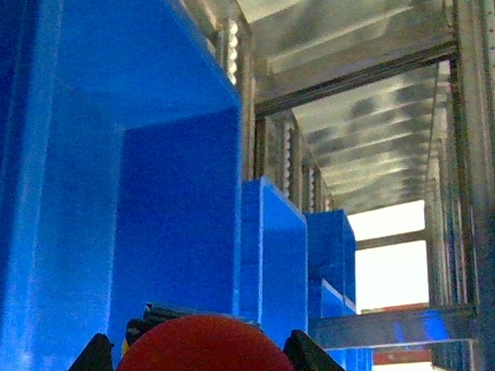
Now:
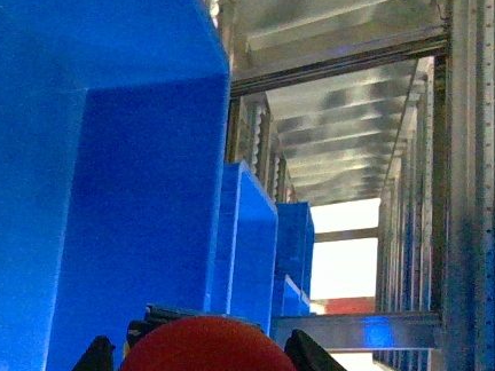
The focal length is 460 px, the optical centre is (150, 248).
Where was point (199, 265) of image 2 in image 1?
[227, 267]
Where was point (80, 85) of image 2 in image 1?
[117, 127]
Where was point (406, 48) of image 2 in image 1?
[418, 57]
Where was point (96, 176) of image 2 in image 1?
[136, 201]
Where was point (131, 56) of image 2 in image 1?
[157, 101]
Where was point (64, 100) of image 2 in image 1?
[105, 141]
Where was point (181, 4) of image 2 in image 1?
[193, 58]
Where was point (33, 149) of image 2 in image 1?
[84, 183]
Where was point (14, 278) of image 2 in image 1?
[76, 287]
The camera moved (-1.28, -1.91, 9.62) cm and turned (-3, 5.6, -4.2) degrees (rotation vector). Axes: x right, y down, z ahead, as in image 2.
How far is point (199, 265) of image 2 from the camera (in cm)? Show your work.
Match in image 1: (227, 267)
Lens distortion: small
With the camera's turn undone = (227, 267) rotated by (3, -5.6, 4.2) degrees = (181, 247)
Disparity in x = 181 - 199 = -18 px
Pixels from centre = 181 - 150 = 31 px
Depth = (focal length * move right - pixels from centre * move ahead) / disparity = (460 * (-1.28) - 31 * 9.62) / (-18) = (-588.8 - 298.22) / (-18) = -887.02 / (-18) = 49.3 cm
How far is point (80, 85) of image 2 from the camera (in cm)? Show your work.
Match in image 1: (117, 127)
Lens distortion: small
With the camera's turn undone = (117, 127) rotated by (3, -5.6, 4.2) degrees = (81, 96)
Disparity in y = 96 - 85 = 11 px
Pixels from centre = 96 - 248 = -152 px
Depth = (focal length * move down - pixels from centre * move ahead) / disparity = (460 * (-1.91) - (-152) * 9.62) / 11 = (-878.6 - (-1462.24)) / 11 = 583.64 / 11 = 53.1 cm
